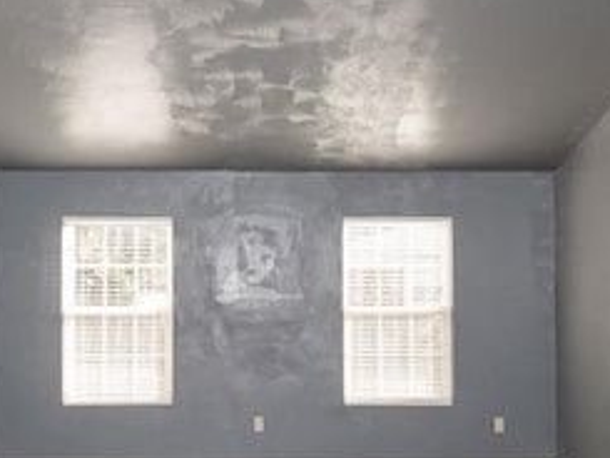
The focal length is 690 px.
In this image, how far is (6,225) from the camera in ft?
17.3

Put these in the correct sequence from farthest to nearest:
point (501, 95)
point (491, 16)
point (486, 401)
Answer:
point (486, 401) > point (501, 95) > point (491, 16)

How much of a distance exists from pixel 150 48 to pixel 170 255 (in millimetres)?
1870

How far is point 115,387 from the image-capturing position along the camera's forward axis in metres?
5.25

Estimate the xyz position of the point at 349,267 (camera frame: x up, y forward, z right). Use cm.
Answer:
(-33, 552, 34)

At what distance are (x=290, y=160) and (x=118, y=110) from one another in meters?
1.37

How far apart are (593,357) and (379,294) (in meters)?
1.60

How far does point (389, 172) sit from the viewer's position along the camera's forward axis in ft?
18.3

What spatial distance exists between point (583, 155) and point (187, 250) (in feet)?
9.72

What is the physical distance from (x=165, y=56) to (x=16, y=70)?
89 centimetres

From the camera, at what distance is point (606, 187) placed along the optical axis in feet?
15.7

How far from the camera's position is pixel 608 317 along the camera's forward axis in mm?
4662

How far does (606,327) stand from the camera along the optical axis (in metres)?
4.69

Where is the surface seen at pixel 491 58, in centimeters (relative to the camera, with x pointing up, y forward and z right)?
(94, 418, 105)

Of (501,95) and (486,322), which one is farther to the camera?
(486,322)

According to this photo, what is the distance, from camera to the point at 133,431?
5.13 meters

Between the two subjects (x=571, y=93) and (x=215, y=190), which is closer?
(x=571, y=93)

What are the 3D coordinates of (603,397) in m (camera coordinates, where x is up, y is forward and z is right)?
(-1.15, 4.67, 2.00)

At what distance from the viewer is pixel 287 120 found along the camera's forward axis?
15.5 feet

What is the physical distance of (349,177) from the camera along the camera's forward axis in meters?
5.55

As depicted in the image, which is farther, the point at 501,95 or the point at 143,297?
the point at 143,297

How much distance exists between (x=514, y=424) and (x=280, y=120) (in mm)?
2942

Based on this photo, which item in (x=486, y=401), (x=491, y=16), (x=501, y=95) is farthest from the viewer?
(x=486, y=401)
